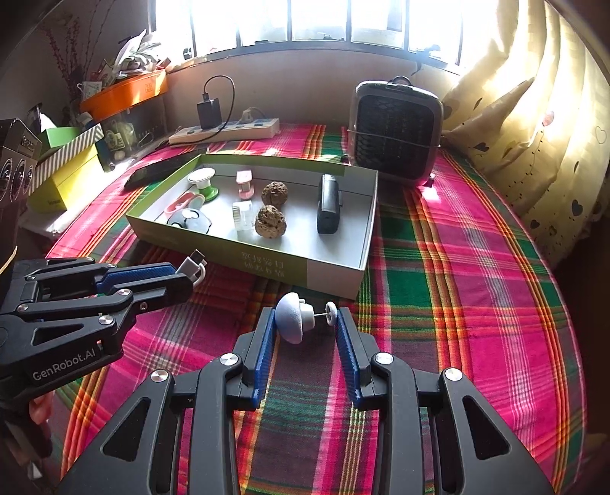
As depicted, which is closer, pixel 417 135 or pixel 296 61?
pixel 417 135

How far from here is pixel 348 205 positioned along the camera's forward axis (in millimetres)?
248

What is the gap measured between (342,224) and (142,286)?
0.182 meters

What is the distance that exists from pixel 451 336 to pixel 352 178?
0.193 m

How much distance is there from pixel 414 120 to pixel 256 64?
0.460 metres

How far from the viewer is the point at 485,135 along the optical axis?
351mm

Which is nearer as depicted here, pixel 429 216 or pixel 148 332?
pixel 148 332

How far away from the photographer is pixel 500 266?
0.188 meters

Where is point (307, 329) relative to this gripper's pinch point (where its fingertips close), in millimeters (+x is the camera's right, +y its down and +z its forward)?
(1, -1, -21)

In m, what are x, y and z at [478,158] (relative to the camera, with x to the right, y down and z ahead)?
(0.426, -0.236, 0.418)

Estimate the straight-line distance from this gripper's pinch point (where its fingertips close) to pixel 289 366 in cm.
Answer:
3.7

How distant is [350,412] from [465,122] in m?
0.550

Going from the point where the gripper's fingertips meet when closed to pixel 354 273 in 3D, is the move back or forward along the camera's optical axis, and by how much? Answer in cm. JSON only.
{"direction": "forward", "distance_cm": 1.9}

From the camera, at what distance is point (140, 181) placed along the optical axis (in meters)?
0.311

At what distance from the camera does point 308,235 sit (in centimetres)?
21.7

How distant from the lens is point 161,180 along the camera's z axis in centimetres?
32.1

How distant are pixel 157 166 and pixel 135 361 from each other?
0.345 meters

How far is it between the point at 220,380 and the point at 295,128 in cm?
51.8

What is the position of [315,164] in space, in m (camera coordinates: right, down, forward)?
(0.014, -0.104, 0.254)

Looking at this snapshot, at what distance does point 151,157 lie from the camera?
1.391ft

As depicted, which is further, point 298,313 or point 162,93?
point 162,93

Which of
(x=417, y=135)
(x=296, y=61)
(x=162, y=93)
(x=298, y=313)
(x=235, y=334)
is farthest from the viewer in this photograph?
(x=162, y=93)

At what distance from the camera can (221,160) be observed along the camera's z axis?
28.6 centimetres

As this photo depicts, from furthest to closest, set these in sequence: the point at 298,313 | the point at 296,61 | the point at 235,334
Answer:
the point at 296,61
the point at 235,334
the point at 298,313

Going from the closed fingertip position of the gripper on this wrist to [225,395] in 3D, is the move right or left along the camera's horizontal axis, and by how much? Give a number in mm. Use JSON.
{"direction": "left", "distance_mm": 26}

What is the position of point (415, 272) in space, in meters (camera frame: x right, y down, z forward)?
(0.097, 0.015, 0.187)

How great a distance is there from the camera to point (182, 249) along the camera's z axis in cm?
19.8
